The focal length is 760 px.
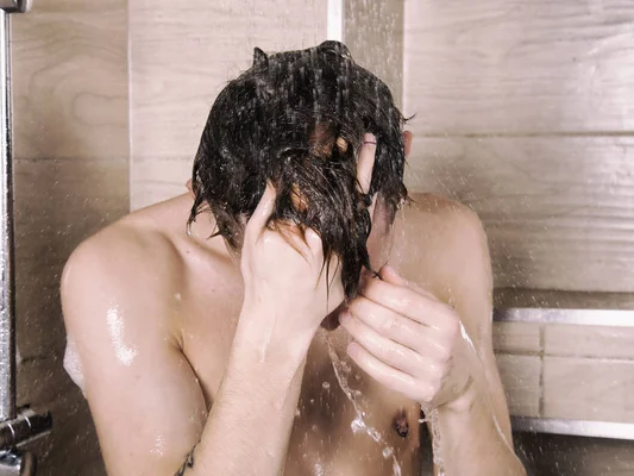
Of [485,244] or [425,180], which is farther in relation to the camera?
[425,180]

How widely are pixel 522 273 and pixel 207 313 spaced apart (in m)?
0.86

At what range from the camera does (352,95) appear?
955 millimetres

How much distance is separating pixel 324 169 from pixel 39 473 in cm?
84

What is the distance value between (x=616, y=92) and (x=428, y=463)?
0.90 meters

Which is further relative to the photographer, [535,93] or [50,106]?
[535,93]

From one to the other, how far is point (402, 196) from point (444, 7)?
2.78ft

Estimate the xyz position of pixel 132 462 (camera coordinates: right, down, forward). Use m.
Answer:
(-0.24, 0.29, 0.99)

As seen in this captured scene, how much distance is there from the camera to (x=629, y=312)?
4.68 feet

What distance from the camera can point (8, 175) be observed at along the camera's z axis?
3.57 feet

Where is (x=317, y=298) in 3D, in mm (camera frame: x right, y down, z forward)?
(0, 67, 842)

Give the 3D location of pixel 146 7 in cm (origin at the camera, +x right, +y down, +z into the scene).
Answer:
(-36, -49, 161)

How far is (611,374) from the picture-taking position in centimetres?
144

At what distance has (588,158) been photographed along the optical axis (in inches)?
66.2

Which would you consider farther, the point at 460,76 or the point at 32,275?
the point at 460,76

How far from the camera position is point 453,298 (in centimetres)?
129

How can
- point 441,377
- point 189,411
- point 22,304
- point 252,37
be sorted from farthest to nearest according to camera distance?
point 252,37 > point 22,304 > point 189,411 > point 441,377

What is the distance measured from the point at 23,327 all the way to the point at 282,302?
661 millimetres

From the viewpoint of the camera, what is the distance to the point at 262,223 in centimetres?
83

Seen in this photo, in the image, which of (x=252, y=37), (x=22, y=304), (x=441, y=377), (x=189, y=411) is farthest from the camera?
(x=252, y=37)

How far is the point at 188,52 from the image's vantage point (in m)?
1.59

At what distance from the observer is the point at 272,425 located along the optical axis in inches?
34.6

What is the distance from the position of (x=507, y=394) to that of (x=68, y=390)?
844 mm
